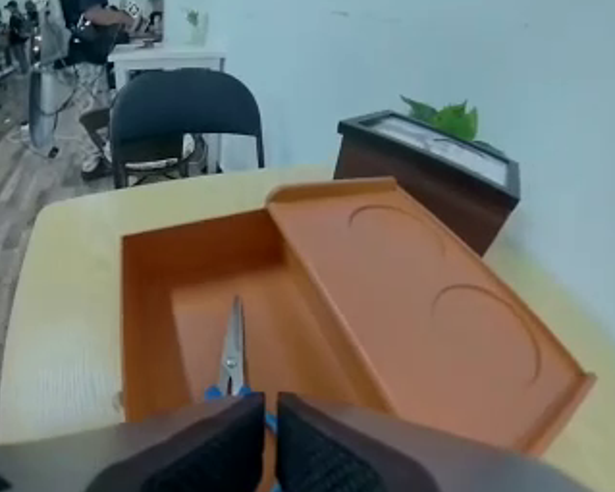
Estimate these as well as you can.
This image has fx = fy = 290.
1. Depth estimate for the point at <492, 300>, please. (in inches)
Approximately 7.8 in
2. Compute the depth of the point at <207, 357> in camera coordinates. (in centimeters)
Approximately 19.9 cm
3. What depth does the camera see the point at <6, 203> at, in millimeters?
Approximately 1268 mm
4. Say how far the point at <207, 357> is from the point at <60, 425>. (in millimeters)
Approximately 117 mm
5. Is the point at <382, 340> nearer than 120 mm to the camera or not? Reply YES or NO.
NO
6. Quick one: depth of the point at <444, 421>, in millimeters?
Approximately 133 mm
